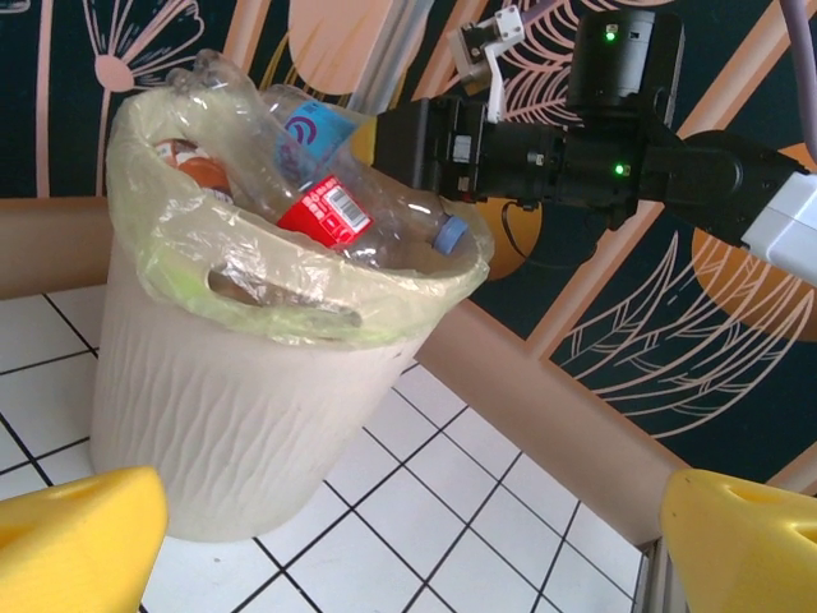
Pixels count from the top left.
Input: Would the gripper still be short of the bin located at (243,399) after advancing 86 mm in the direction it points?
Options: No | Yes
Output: Yes
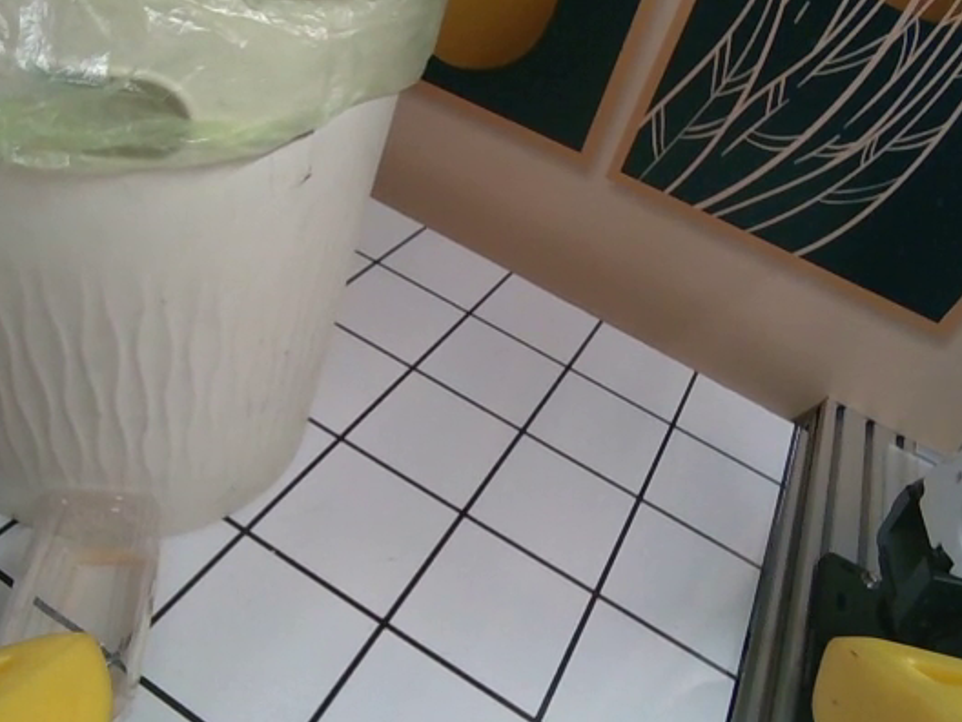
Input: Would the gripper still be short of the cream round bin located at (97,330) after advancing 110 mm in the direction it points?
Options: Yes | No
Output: Yes
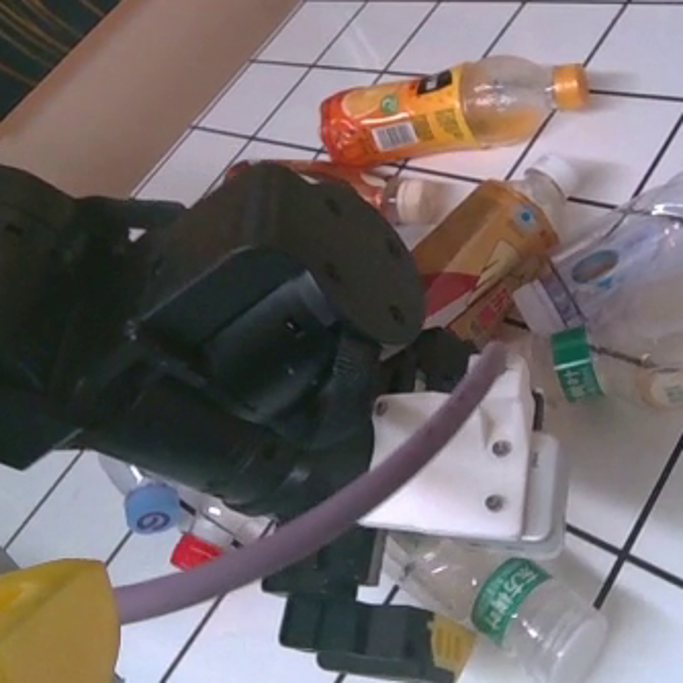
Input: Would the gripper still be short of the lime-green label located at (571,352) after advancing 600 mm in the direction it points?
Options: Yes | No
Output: No
